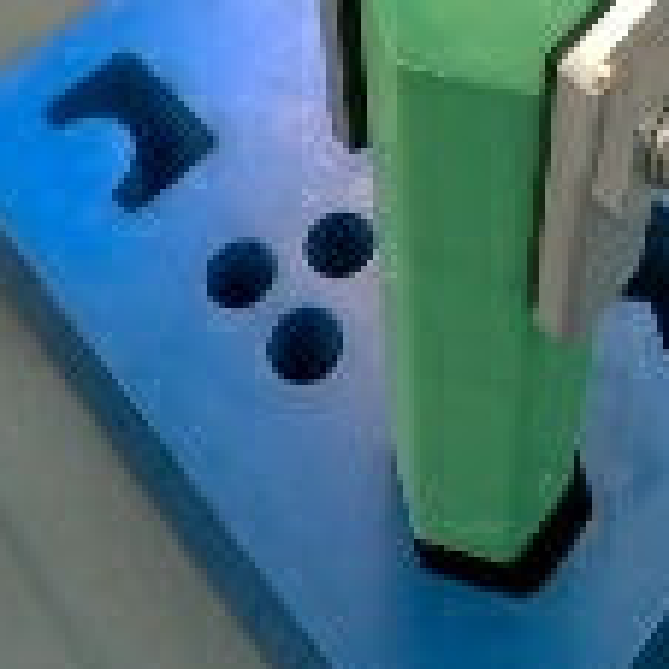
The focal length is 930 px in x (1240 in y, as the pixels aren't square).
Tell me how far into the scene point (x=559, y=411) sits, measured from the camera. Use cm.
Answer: 16.4 cm
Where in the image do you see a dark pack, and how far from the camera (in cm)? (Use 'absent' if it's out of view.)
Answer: absent
